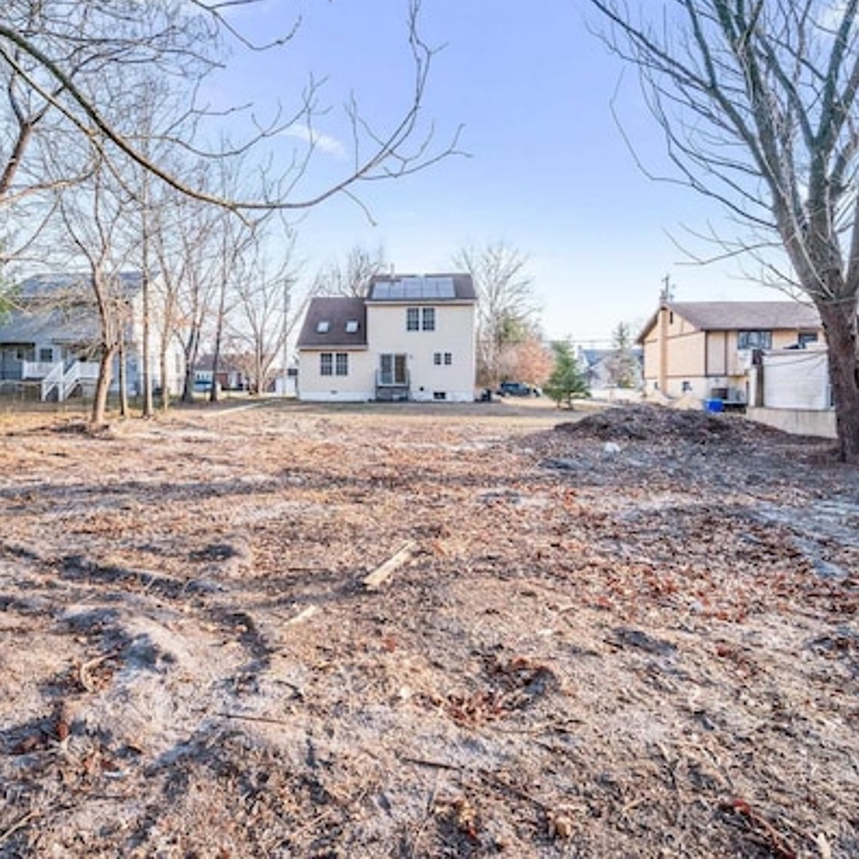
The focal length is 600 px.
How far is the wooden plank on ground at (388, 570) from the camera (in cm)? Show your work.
Edges: (363, 589), (415, 548)
Actual span ≈ 41.9 cm
Span in the image = √((415 - 363)² + (589 - 548)²) = 66 px
Distance = focal length × actual span / span in the image = 600 × 41.9 / 66 = 380.9 cm
